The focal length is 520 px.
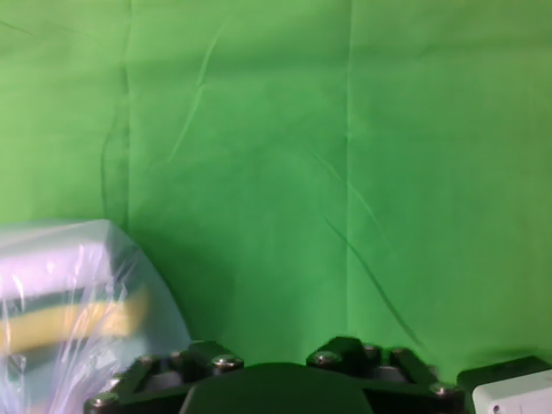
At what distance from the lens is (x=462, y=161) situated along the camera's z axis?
0.424m

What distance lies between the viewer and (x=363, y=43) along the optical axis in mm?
424

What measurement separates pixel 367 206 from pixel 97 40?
10.15 inches

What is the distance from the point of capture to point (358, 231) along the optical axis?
1.397 feet

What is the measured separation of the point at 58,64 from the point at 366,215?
0.279 metres

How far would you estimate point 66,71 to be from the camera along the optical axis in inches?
16.73

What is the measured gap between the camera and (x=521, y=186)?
1.390ft

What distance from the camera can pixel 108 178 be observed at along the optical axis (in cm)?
42.6

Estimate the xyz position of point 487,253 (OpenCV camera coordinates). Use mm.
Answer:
(173, 38, 424)

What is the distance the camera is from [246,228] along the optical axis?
42.6 centimetres

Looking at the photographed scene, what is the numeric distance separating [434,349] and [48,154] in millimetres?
351

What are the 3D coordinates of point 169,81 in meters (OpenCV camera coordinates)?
(-0.087, -0.103, 0.425)

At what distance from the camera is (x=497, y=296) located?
0.424m

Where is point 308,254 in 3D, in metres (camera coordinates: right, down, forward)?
(0.027, 0.039, 0.426)

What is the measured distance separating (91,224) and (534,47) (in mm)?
375

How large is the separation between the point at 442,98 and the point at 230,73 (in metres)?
0.175

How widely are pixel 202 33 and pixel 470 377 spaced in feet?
1.140

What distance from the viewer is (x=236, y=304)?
1.399ft
